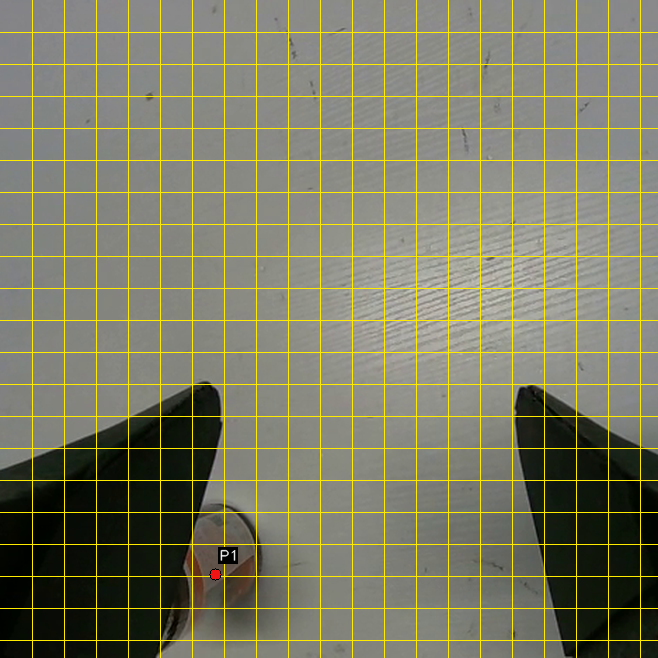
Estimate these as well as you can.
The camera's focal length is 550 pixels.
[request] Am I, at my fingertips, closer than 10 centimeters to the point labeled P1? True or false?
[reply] False
